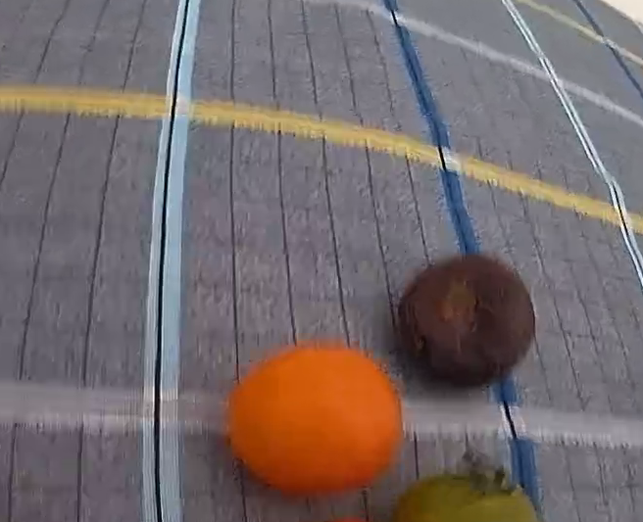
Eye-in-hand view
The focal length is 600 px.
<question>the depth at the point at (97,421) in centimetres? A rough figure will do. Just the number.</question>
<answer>13</answer>
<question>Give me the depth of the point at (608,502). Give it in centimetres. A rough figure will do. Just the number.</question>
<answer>17</answer>
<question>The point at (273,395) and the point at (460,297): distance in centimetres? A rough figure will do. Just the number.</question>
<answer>6</answer>
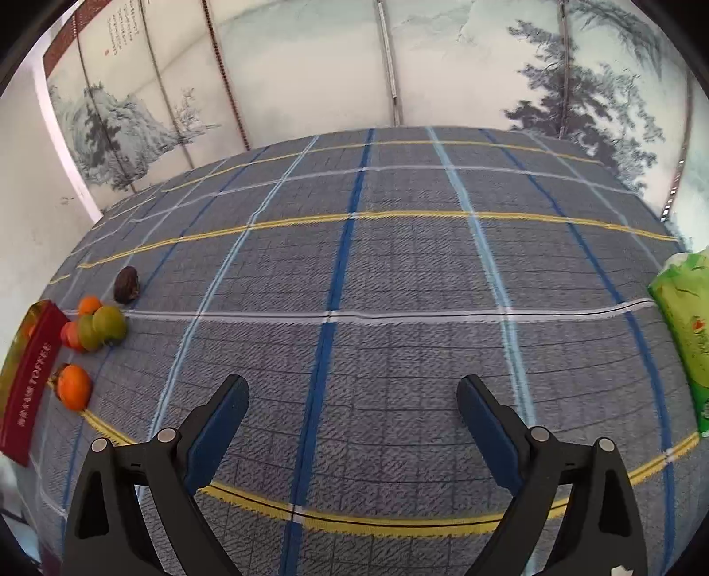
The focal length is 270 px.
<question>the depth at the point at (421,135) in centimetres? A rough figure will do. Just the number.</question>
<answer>38</answer>
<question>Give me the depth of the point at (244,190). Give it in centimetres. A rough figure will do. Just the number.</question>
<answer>32</answer>
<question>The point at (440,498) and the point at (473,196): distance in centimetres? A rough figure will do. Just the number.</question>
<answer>24</answer>
